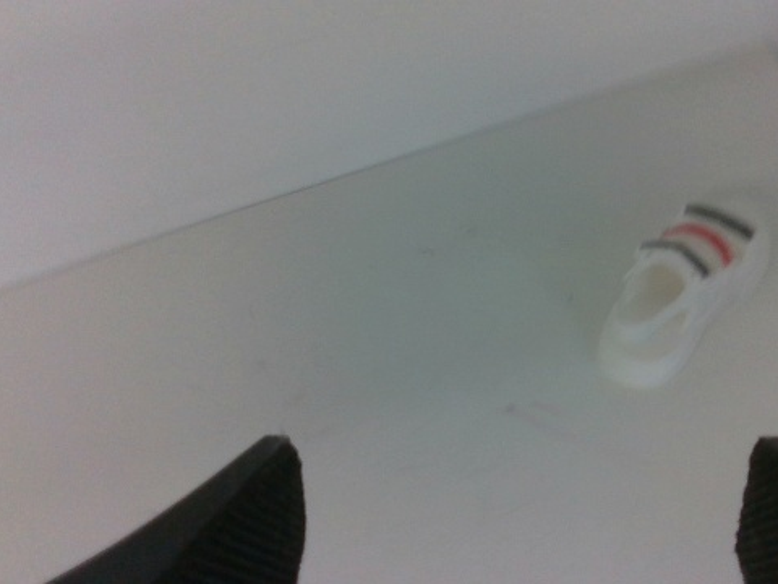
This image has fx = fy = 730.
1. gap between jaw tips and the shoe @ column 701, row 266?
It's 31.3 centimeters.
